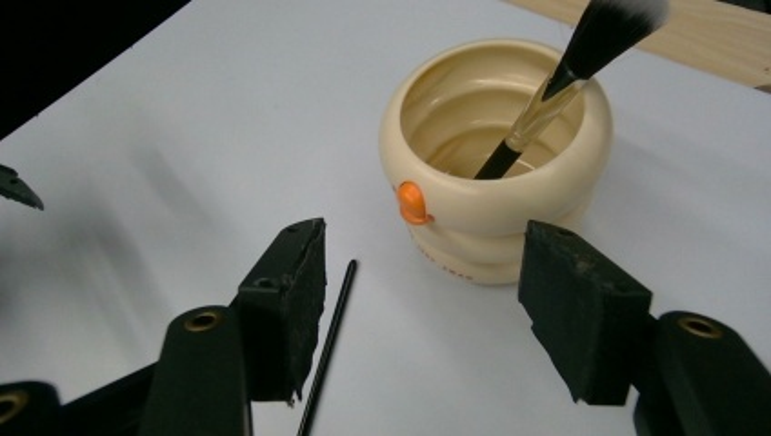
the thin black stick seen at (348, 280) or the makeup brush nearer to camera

The makeup brush.

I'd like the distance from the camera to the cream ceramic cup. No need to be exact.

0.22 m.

